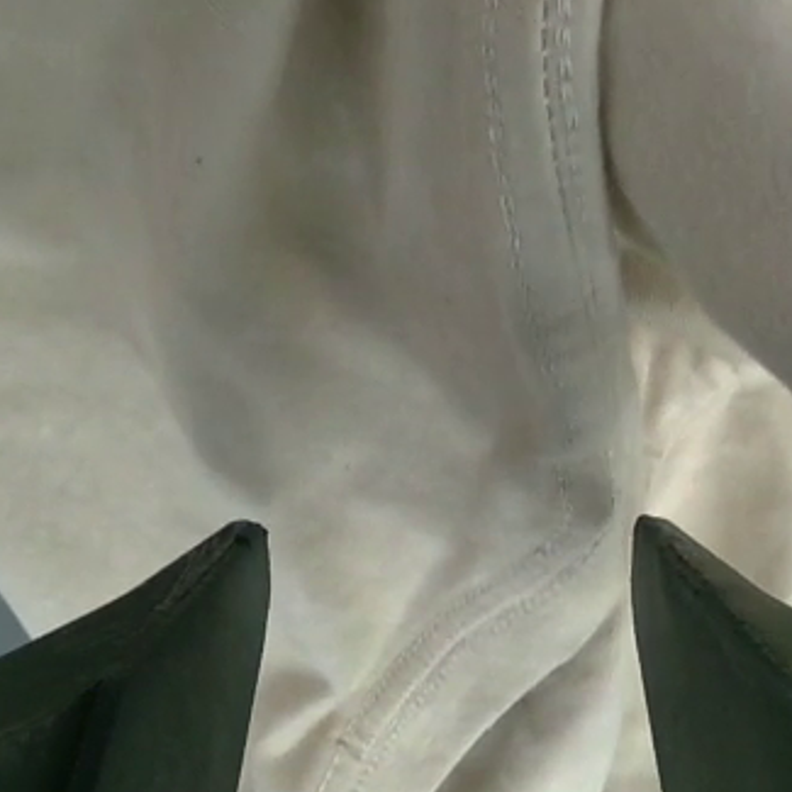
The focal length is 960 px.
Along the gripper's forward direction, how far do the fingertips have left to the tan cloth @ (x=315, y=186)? 0.037 meters
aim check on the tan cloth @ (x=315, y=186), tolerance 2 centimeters No
